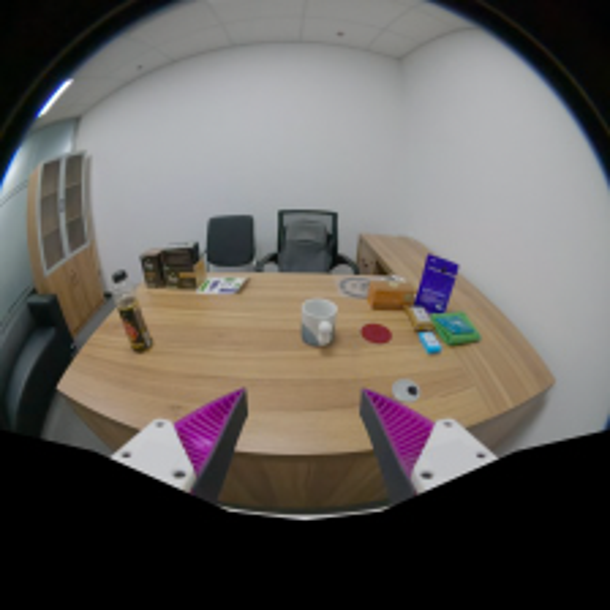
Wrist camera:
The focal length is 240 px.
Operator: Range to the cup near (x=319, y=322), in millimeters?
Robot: approx. 567 millimeters
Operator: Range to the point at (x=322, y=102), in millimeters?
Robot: approx. 1402 millimeters
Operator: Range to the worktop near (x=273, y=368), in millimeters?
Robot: approx. 535 millimeters
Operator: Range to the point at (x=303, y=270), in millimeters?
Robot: approx. 1537 millimeters
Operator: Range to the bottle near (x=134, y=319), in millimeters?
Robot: approx. 488 millimeters
